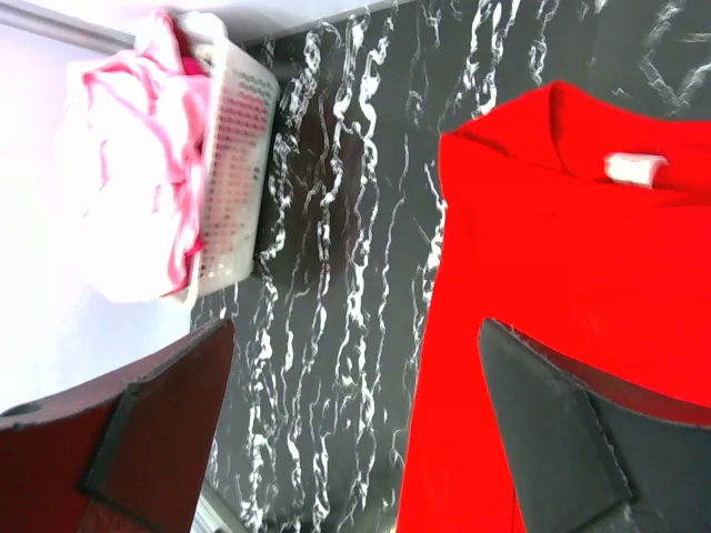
Which direction, left or right, aligns the end effector with the red cloth at x=593, y=263?
Right, I think.
Which direction, left or right, aligns the end effector with the basket at x=246, y=89?
Left, I think.
How far ahead, along the approach direction, is the basket at x=246, y=89 from the gripper fingers? [millimetres]
Estimated 407 millimeters.
Would the hand remain short of the red cloth at x=593, y=263 following a 230 millimeters forward move along its axis?
no
